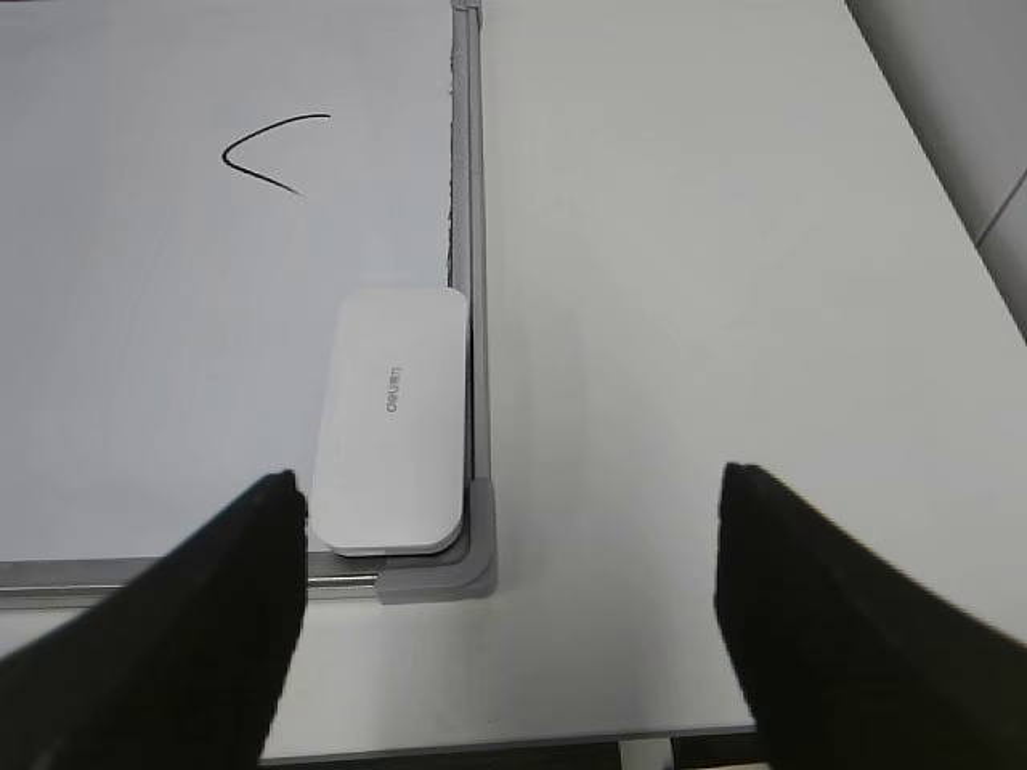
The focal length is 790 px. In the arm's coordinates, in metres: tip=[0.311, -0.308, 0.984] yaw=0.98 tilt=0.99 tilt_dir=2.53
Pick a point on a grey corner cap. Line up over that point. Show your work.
Grey corner cap: pixel (459, 568)
Going straight down, the gripper lands at: (492, 720)
Error right in the picture ≈ -0.013 m
Error up in the picture ≈ 0.053 m
Picture right, in the arm's axes = (cos(yaw), sin(yaw)) = (cos(0.98), sin(0.98)) = (0.557, 0.830)
Picture up, in the arm's axes = (-sin(yaw), cos(yaw)) = (-0.830, 0.557)
Move = error right × picture right + error up × picture up = -0.013 × (0.557, 0.830) + 0.053 × (-0.830, 0.557) = (-0.051, 0.019) m
Target = tip + move = (0.311, -0.308) + (-0.051, 0.019) = (0.260, -0.289) m
Length of the move = √((-0.051)² + 0.019²) = 0.054 m
Lined up before moving (within 0.02 m)? 0.054 ≥ 0.02, so no
